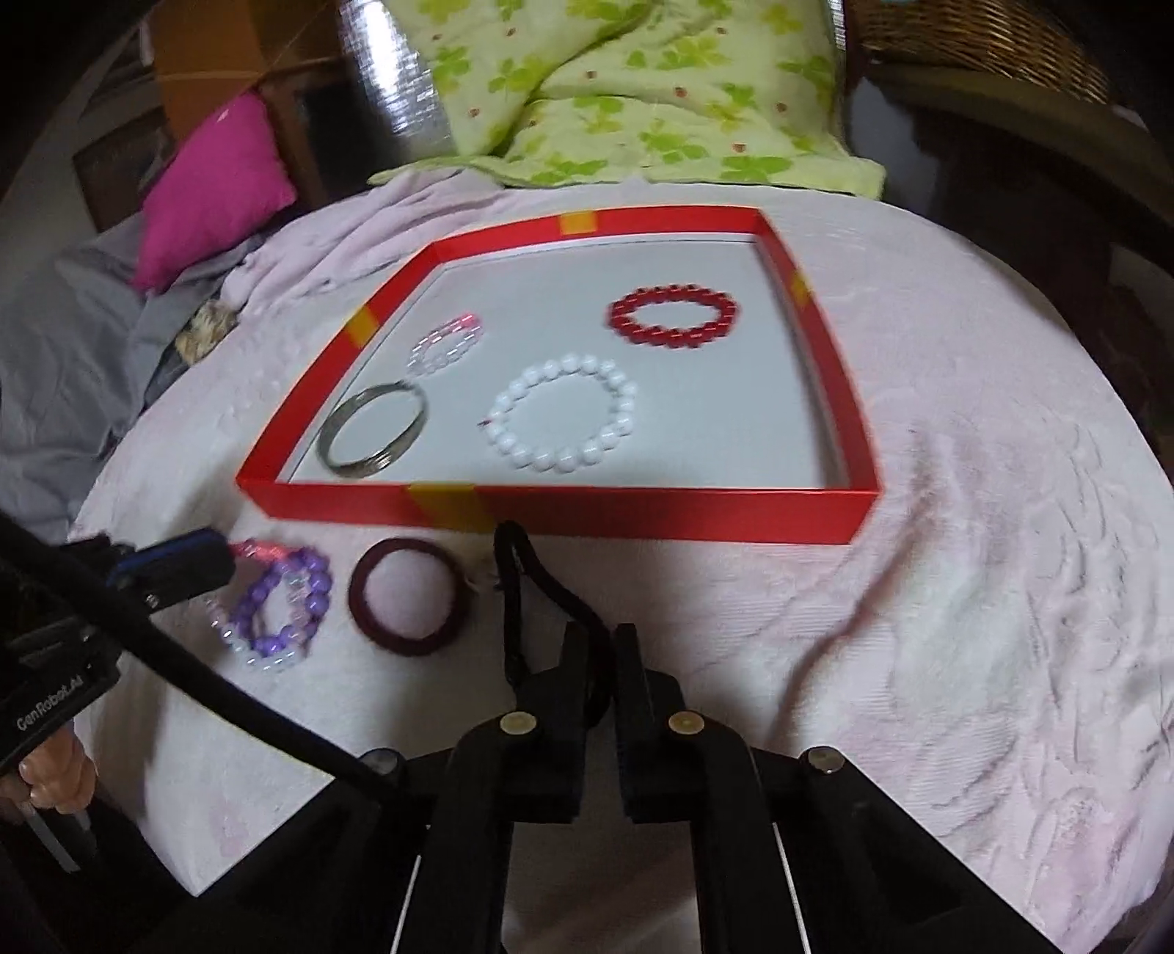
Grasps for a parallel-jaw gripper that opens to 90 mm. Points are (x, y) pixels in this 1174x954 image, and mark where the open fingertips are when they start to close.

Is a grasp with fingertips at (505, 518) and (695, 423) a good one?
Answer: No

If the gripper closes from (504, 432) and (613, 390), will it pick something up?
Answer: No

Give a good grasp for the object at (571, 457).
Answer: [[464, 440], [659, 387]]

